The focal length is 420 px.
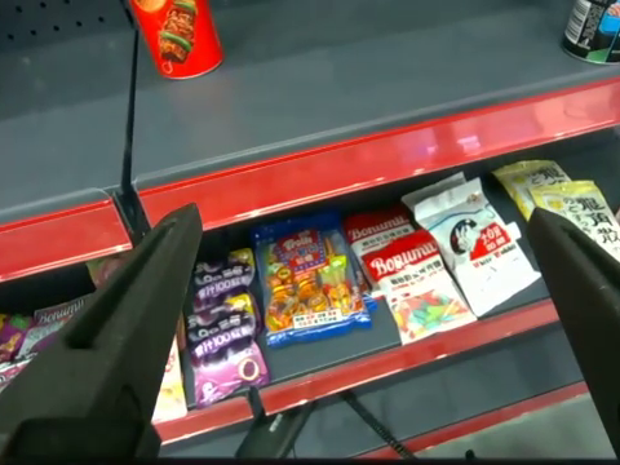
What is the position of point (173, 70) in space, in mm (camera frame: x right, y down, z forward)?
(-127, -152, 403)

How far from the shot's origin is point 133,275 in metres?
0.096

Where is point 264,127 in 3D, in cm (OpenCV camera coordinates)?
(-3.5, -8.1, 33.0)

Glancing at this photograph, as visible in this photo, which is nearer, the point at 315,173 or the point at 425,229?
the point at 315,173

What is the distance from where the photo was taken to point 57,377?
0.072 metres

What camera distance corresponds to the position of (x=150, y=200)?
30.8 centimetres

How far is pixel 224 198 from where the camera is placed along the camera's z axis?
1.032ft

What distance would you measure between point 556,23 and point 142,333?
1.501 feet

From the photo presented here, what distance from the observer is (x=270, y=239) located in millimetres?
725

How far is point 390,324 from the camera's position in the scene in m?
0.632

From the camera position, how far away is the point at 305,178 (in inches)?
12.51

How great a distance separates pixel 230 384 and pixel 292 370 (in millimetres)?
89

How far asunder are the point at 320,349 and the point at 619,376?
0.563 m

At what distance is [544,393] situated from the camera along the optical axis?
90.8 cm

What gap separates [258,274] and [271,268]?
0.029 m

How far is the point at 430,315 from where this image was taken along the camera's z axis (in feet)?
2.056

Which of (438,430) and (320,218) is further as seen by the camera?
(438,430)

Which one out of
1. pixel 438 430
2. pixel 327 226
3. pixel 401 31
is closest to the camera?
pixel 401 31

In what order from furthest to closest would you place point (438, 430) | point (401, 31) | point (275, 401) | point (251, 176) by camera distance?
point (438, 430)
point (275, 401)
point (401, 31)
point (251, 176)

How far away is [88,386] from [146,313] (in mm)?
21

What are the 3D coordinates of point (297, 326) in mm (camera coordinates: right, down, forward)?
(-17, 140, 621)

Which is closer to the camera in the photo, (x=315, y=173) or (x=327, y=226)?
(x=315, y=173)

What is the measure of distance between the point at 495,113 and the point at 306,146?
0.495 feet
